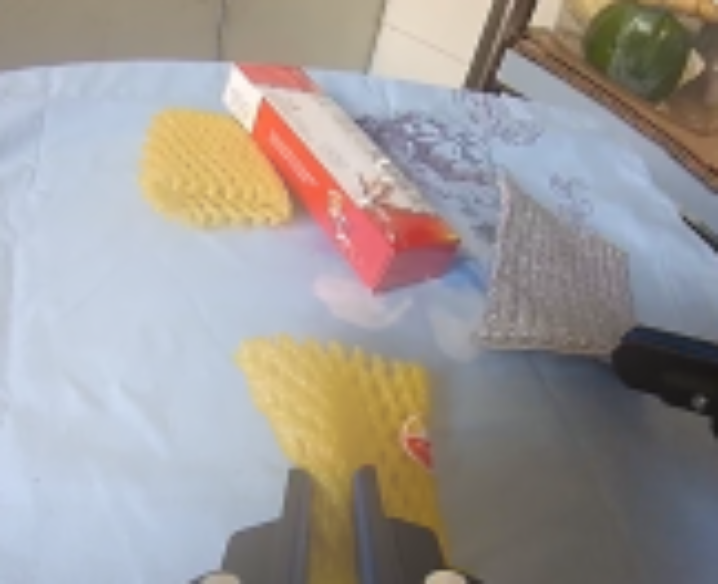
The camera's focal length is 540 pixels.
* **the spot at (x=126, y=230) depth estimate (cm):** 20.2
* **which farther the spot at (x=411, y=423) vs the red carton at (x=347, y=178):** red carton at (x=347, y=178)
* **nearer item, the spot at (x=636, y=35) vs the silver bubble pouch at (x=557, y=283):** silver bubble pouch at (x=557, y=283)
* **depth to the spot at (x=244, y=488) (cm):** 14.1
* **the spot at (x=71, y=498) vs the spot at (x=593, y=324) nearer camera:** spot at (x=71, y=498)
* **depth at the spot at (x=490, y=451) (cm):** 17.0
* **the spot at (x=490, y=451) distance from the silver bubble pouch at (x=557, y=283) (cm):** 9.8
